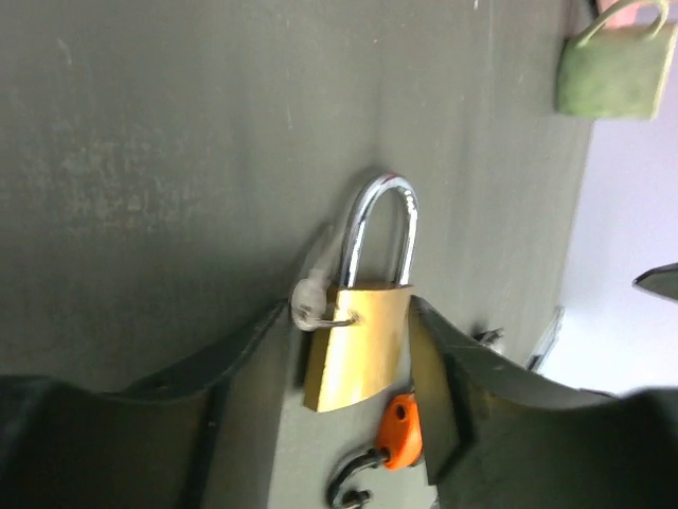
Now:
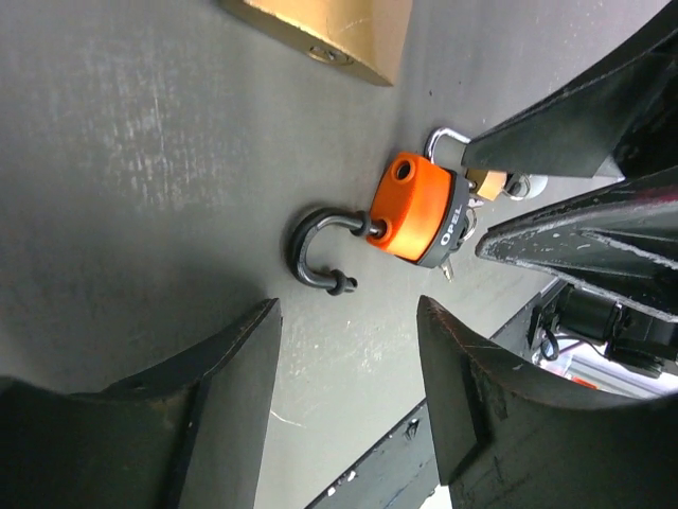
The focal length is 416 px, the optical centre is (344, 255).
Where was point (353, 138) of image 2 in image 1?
[367, 401]
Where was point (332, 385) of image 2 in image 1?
out of view
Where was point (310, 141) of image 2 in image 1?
[342, 423]
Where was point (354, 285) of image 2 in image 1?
[369, 497]
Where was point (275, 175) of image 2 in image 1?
[322, 456]
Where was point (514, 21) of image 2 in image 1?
[470, 251]
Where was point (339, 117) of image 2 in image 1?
hidden
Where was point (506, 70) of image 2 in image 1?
[467, 282]
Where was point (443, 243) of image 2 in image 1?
hidden
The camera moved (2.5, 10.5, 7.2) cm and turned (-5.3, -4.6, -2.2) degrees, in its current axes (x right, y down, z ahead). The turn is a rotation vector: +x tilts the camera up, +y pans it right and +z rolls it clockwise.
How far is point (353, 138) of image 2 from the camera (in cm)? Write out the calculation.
Same point in image 1: (367, 401)
Lens distortion: small
With the camera's turn undone = (367, 401) rotated by (5.3, 4.6, 2.2) degrees = (395, 361)
Shift in y = 361 − 138 = 223 px
Pixels from centre = 361 − 255 = 106 px
Depth = (focal length × move down − pixels from centre × move ahead) ÷ shift = (416 × 10.5 − 106 × 7.2) ÷ 223 = (4368 − 763.2) ÷ 223 = 3604.8 ÷ 223 = 16.2 cm
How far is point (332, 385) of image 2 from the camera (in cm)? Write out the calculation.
Same point in image 1: out of view, so can't triangulate
Estimated depth ≈ 20.0 cm
